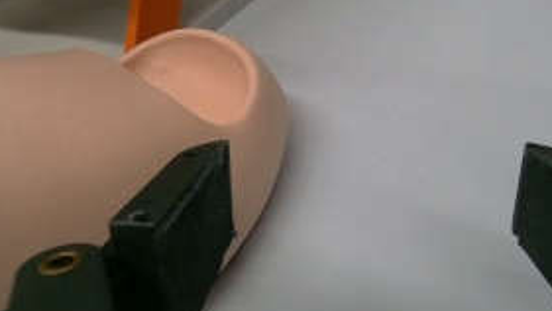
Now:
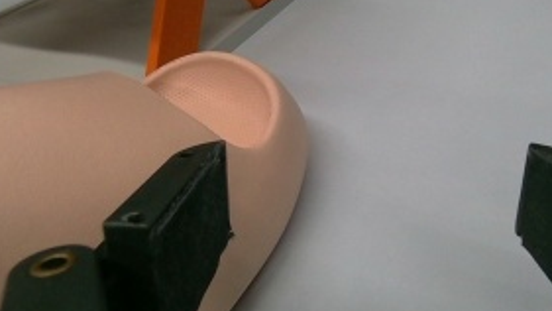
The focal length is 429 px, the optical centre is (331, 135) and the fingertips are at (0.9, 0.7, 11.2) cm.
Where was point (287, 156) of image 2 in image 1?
[266, 135]
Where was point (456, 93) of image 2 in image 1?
[441, 72]
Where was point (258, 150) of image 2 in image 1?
[234, 128]
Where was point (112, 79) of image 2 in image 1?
[84, 57]
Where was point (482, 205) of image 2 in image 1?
[471, 188]
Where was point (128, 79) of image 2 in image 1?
[100, 57]
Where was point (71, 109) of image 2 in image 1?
[35, 85]
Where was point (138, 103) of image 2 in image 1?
[112, 82]
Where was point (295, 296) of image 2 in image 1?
[280, 277]
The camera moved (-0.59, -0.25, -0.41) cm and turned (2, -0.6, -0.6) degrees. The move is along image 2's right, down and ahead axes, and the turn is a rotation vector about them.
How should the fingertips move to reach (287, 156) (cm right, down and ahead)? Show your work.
Match in image 1: (266, 135)
Lens distortion: small
Corrected for the turn = (266, 135) rotated by (-2, 0.6, 0.6) degrees = (270, 149)
Parallax in x = 270 - 287 = -17 px
Pixels from centre = 270 - 331 = -61 px
Depth = (focal length * move right - pixels from centre * move ahead) / parallax = (429 * (-0.59) - (-61) * (-0.41)) / (-17) = (-253.11 - 25.01) / (-17) = -278.12 / (-17) = 16.4 cm
Right of the camera = (x - centre x) * depth / focal length = (287 - 331) * 16.4 / 429 = -1.7 cm
Down from the camera = (y - centre y) * depth / focal length = (156 - 135) * 16.4 / 429 = 0.8 cm
Offset = (right, down, depth) - fingertips = (-1.7, 0.8, 16.4) - (0.9, 0.7, 11.2) = (-2.6, 0.1, 5.2) cm
Between the fingers? no
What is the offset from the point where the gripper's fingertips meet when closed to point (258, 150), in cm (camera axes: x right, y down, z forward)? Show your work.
Match in image 1: (234, 128)
Lens distortion: small
Corrected for the turn = (234, 128) rotated by (-2, 0.6, 0.6) degrees = (239, 142)
Parallax in x = 239 - 258 = -19 px
Pixels from centre = 239 - 331 = -92 px
Depth = (focal length * move right - pixels from centre * move ahead) / parallax = (429 * (-0.59) - (-92) * (-0.41)) / (-19) = (-253.11 - 37.72) / (-19) = -290.83 / (-19) = 15.3 cm
Right of the camera = (x - centre x) * depth / focal length = (258 - 331) * 15.3 / 429 = -2.6 cm
Down from the camera = (y - centre y) * depth / focal length = (150 - 135) * 15.3 / 429 = 0.5 cm
Offset = (right, down, depth) - fingertips = (-2.6, 0.5, 15.3) - (0.9, 0.7, 11.2) = (-3.5, -0.2, 4.1) cm
Between the fingers? no
